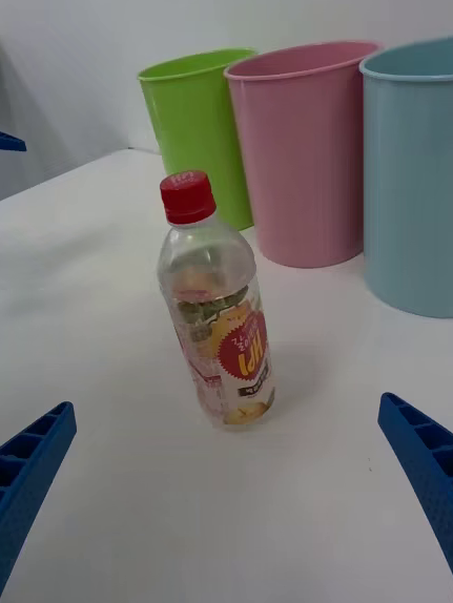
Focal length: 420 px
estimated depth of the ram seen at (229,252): not in view
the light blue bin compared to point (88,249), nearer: the light blue bin
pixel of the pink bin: (303,148)
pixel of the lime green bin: (199,122)
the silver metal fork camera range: not found
